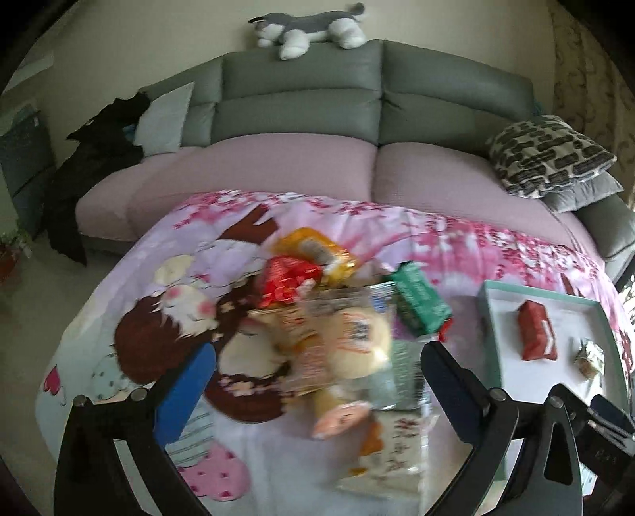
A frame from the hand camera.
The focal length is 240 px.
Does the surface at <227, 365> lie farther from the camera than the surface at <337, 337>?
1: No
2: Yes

2

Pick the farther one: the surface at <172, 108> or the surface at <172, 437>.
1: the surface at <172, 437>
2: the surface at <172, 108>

2

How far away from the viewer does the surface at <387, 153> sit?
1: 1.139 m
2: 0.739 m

2

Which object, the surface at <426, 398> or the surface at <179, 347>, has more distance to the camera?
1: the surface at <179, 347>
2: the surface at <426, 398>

1

